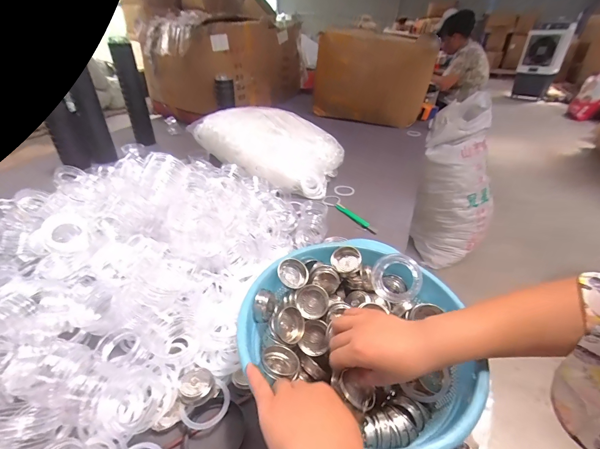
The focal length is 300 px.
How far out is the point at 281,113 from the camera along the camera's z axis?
910 millimetres

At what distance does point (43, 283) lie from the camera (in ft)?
1.473

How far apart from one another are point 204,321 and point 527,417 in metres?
1.047

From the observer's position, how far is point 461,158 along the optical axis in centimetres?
139.0

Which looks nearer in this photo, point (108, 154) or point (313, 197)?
point (313, 197)

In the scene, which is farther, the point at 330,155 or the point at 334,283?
the point at 330,155

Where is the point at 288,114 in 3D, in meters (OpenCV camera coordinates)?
(-0.035, -0.340, 0.914)

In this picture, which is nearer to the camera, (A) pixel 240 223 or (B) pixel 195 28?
(A) pixel 240 223

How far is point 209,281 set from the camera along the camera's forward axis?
1.611 feet

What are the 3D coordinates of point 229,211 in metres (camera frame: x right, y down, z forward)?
(-0.135, -0.025, 0.570)

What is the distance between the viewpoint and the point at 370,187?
1.631 m

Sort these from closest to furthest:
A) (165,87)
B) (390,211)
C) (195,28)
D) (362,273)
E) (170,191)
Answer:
(362,273) < (170,191) < (195,28) < (165,87) < (390,211)

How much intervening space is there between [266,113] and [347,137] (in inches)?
27.16

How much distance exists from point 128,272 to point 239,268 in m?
0.172

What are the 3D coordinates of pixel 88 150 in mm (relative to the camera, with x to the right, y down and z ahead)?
(-667, -234, 933)

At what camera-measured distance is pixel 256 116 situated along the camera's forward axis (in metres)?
0.877

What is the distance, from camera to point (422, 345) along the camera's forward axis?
0.298 m

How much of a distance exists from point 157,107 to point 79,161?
606mm

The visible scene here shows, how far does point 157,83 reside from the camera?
50.85 inches

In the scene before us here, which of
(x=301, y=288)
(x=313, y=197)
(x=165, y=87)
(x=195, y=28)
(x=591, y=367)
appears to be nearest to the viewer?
(x=591, y=367)

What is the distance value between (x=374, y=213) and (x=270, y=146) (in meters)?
1.039

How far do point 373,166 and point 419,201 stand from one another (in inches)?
12.53

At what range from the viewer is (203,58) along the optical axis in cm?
114.3
